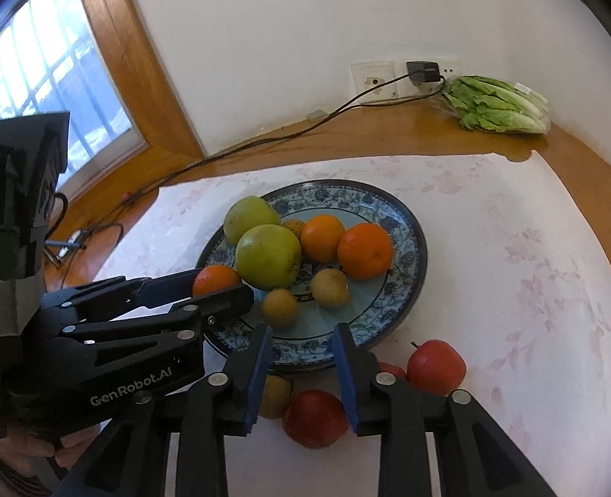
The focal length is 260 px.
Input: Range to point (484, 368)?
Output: Around 104 mm.
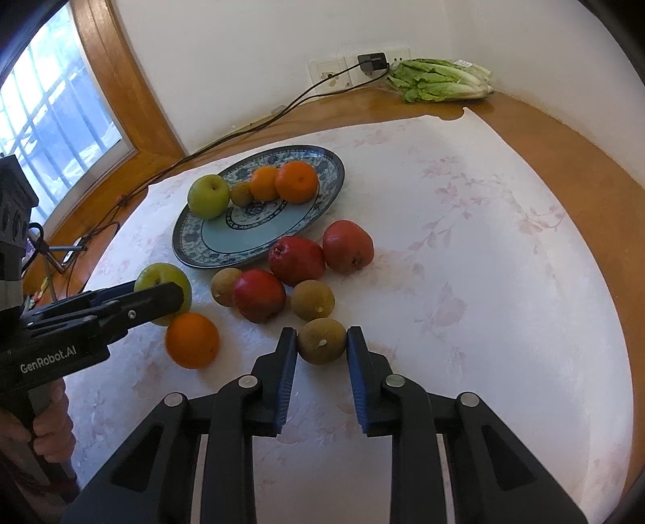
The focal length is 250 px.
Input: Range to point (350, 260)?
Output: Around 140 mm.
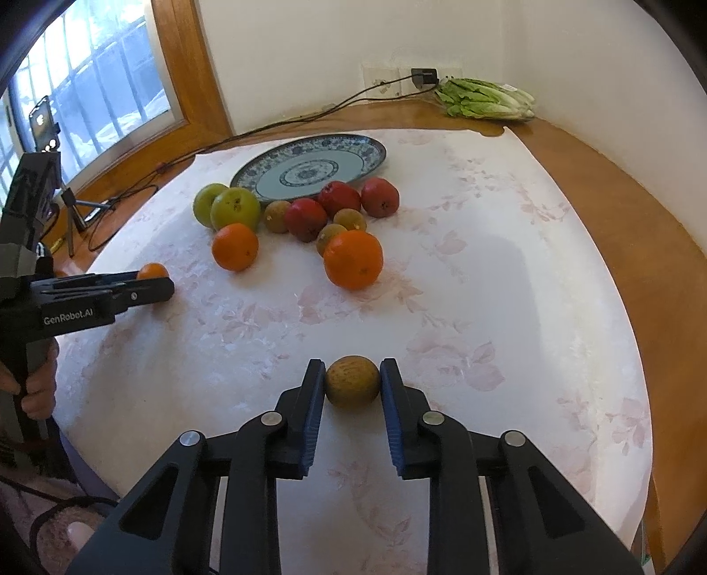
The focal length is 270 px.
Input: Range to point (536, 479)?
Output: Around 49 mm.
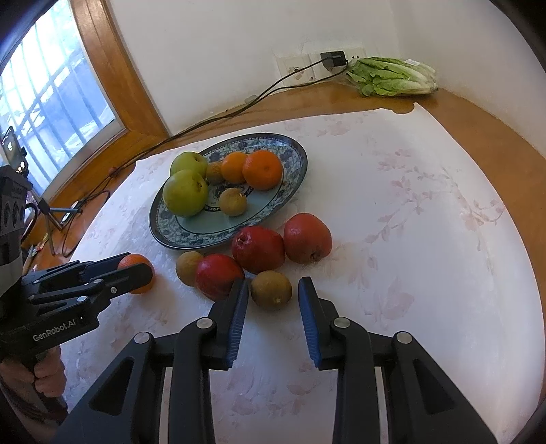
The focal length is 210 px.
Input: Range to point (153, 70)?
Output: Around 333 mm.
